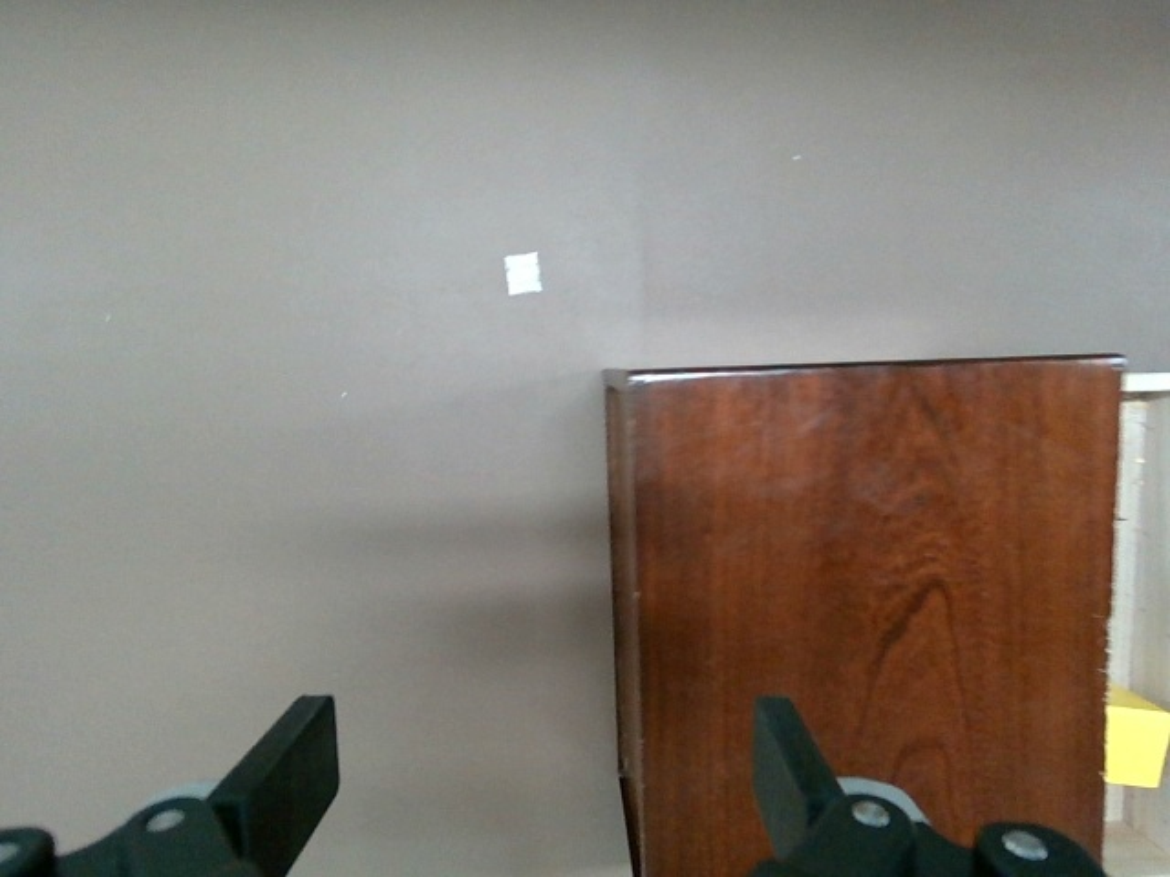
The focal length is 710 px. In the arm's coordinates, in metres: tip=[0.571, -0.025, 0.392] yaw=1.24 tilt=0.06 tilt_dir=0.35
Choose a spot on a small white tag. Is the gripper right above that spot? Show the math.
Small white tag: at (521, 269)
Going straight down, the gripper lands at: (559, 459)
Gap right in the image ≈ -0.025 m
Gap up in the image ≈ 0.147 m
Image right, in the arm's axes = (cos(yaw), sin(yaw)) = (cos(1.24), sin(1.24)) = (0.325, 0.946)
Image up, in the arm's axes = (-sin(yaw), cos(yaw)) = (-0.946, 0.325)
Move = gap right * image right + gap up * image up = -0.025 * (0.325, 0.946) + 0.147 * (-0.946, 0.325) = (-0.147, 0.024) m
New position = tip + move = (0.571, -0.025) + (-0.147, 0.024) = (0.424, -0.001) m
Distance to move = sqrt((-0.147)^2 + 0.024^2) = 0.149 m
Lined up (within 0.02 m)? 0.149 >= 0.02, so no
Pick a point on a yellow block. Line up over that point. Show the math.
Yellow block: at (1136, 722)
Going straight down, the gripper lands at: (559, 459)
Gap right in the image ≈ 0.344 m
Gap up in the image ≈ -0.143 m
Image right, in the arm's axes = (cos(yaw), sin(yaw)) = (cos(1.24), sin(1.24)) = (0.325, 0.946)
Image up, in the arm's axes = (-sin(yaw), cos(yaw)) = (-0.946, 0.325)
Move = gap right * image right + gap up * image up = 0.344 * (0.325, 0.946) + (-0.143) * (-0.946, 0.325) = (0.247, 0.279) m
New position = tip + move = (0.571, -0.025) + (0.247, 0.279) = (0.818, 0.254) m
Distance to move = sqrt(0.247^2 + 0.279^2) = 0.373 m
Lined up already (within 0.02 m)? 0.373 >= 0.02, so no
